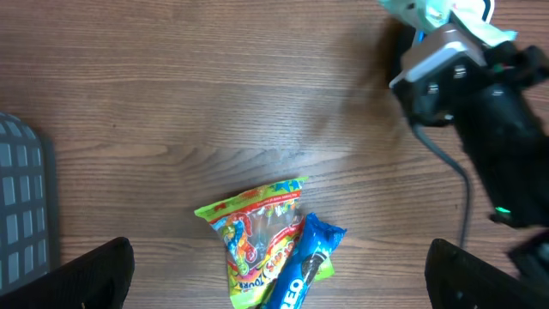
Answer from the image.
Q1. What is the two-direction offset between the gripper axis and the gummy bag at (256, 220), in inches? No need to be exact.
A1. 1 inch to the left, 6 inches down

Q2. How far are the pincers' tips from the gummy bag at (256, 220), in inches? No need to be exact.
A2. 9 inches

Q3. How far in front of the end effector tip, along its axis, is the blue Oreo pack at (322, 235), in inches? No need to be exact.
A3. 8 inches

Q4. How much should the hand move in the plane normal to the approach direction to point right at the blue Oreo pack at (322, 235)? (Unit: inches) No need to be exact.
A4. 2 inches to the right, 7 inches down

